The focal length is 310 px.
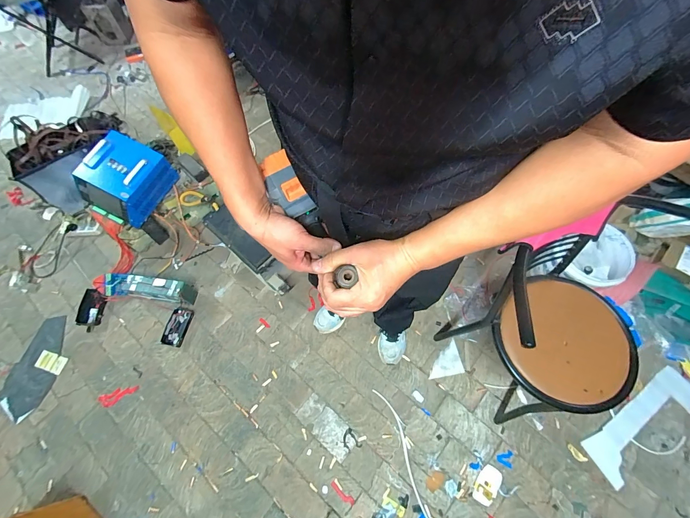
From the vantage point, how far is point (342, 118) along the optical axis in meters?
0.254

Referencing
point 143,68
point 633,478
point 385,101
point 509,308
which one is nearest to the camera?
point 385,101

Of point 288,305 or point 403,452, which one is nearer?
point 403,452

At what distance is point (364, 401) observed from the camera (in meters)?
1.171

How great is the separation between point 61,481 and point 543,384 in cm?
161.5

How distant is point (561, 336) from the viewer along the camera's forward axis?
86.7cm

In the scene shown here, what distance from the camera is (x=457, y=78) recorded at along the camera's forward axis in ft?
0.690

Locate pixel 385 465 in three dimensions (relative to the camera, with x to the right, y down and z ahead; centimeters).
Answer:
(14.2, 71.9, 108.0)

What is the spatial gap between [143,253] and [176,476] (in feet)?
3.015

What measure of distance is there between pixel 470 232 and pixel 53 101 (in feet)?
8.618

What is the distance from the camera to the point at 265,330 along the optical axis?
129.2 cm

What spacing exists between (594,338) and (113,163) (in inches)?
68.15

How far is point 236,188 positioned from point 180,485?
1.181 meters

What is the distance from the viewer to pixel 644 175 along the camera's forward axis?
0.264 meters

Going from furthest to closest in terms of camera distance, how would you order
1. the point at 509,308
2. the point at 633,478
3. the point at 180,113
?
the point at 633,478
the point at 509,308
the point at 180,113

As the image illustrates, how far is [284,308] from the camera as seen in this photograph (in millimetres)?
1324

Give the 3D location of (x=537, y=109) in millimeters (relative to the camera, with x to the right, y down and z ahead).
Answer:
(128, -99, 207)

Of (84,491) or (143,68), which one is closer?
(84,491)

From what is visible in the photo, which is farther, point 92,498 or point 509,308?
point 92,498

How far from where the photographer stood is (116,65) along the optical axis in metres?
2.033

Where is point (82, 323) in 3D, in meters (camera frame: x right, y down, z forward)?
(-1.101, 0.269, 1.298)

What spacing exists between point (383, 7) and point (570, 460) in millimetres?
1446

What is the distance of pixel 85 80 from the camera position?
195.3 centimetres
